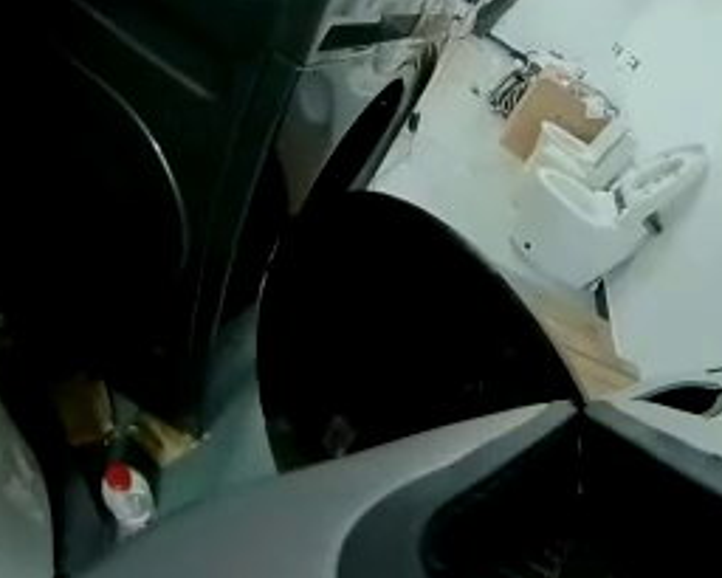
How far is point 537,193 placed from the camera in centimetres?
196.9

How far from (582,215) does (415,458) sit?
2034 millimetres

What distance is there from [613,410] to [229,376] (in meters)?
0.660

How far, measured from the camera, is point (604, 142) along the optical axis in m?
2.302

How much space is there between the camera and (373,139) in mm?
816

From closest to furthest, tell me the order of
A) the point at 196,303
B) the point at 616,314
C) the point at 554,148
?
the point at 196,303 < the point at 616,314 < the point at 554,148

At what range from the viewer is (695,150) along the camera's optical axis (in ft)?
4.924

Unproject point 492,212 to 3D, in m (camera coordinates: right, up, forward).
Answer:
(0.700, 0.413, 2.279)

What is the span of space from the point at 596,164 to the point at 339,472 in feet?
8.874

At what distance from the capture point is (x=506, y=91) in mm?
3239

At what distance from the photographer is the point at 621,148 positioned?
2.167 m

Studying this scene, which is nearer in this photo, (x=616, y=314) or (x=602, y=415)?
(x=602, y=415)

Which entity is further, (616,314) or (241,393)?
(616,314)

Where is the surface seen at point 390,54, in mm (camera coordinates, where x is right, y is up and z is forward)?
(16, 251, 435)

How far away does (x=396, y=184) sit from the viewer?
2.176 meters

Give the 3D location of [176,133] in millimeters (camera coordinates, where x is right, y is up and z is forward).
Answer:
(-171, 127, 389)

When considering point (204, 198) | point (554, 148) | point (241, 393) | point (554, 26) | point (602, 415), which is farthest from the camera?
point (554, 26)

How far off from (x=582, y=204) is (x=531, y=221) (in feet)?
0.912

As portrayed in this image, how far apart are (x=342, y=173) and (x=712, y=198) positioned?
5.503 feet

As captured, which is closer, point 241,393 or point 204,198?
point 204,198

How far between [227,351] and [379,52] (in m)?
0.425

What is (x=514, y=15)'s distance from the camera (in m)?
4.106

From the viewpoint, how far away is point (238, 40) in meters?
0.312
